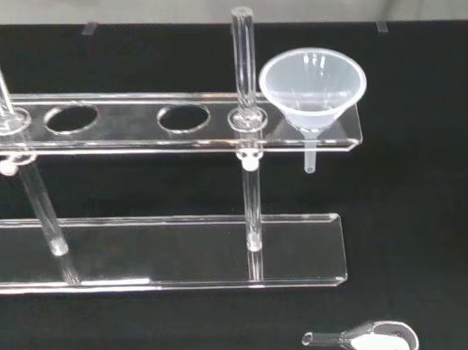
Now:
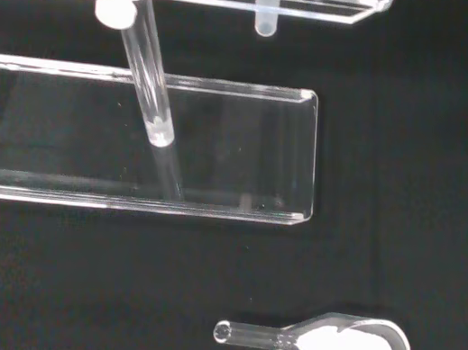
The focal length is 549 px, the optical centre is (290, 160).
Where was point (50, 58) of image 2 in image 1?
[185, 216]
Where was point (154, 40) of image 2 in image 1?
[257, 181]
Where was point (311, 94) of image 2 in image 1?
[336, 215]
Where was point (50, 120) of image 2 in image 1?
[191, 246]
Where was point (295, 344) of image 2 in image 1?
[349, 341]
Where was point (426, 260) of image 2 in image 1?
[419, 295]
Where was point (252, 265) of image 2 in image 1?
[317, 308]
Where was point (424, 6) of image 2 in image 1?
[394, 164]
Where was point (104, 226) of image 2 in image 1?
[229, 296]
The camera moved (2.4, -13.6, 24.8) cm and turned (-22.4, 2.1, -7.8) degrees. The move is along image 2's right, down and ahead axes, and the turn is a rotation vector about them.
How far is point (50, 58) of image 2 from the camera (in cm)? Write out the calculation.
In image 1: (185, 216)
Lens distortion: small
Without the rotation = (185, 216) rotated by (22.4, -2.1, 7.8) degrees = (167, -21)
Shift in x = 167 - 50 = 117 px
Pixels from centre = 167 - 290 = -123 px
Depth = (focal length · move right - pixels from centre · move ahead) / shift = (549 · 2.4 - (-123) · 24.8) / 117 = (1317.6 - (-3050.4)) / 117 = 4368 / 117 = 37.3 cm
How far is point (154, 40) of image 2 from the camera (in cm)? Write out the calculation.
In image 1: (257, 181)
Lens distortion: small
Without the rotation = (257, 181) rotated by (22.4, -2.1, 7.8) degrees = (246, -48)
Shift in x = 246 - 154 = 92 px
Pixels from centre = 246 - 290 = -44 px
Depth = (focal length · move right - pixels from centre · move ahead) / shift = (549 · 2.4 - (-44) · 24.8) / 92 = (1317.6 - (-1091.2)) / 92 = 2408.8 / 92 = 26.2 cm
